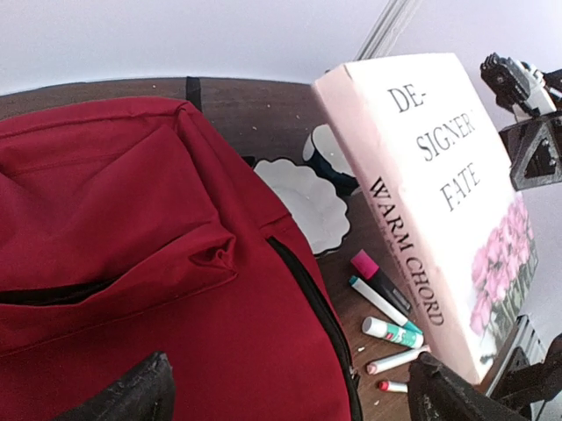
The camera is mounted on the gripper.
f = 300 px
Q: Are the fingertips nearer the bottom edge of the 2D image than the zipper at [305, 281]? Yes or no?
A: Yes.
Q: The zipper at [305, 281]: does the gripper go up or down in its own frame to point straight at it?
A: Down.
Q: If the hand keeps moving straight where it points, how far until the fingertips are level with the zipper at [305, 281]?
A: 11cm.
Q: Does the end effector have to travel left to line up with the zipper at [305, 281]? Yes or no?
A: No.
